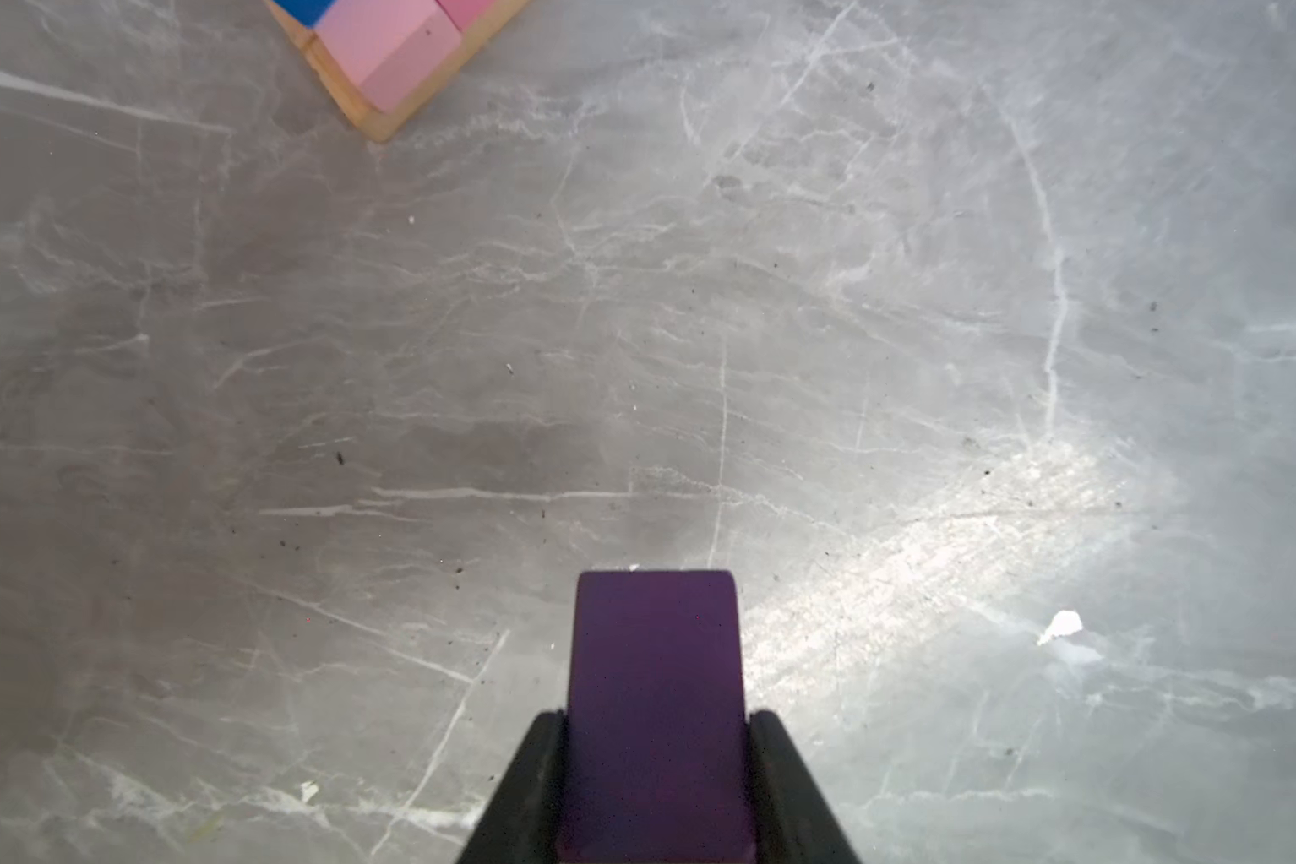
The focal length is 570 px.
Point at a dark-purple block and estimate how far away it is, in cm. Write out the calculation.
Location: (656, 791)
Endpoints: (567, 717), (744, 717)
Apparent size = 744 − 567 = 177 px
Real size ≈ 2.9 cm
Distance = focal length × real size ÷ apparent size = 570 × 2.9 ÷ 177 = 9.3 cm
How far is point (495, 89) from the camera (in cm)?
17.1
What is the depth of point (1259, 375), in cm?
15.8
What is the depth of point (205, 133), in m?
0.181
